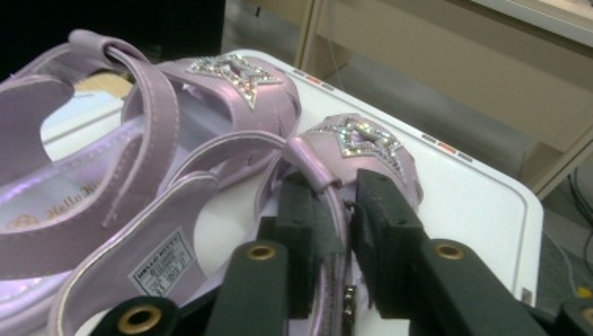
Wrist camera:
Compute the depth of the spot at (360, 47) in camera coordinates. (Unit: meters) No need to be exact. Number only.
1.5
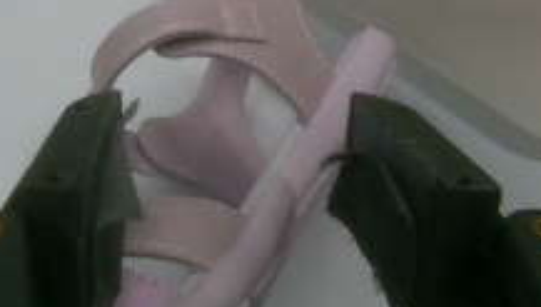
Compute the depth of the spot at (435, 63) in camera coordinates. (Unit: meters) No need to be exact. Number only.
0.2
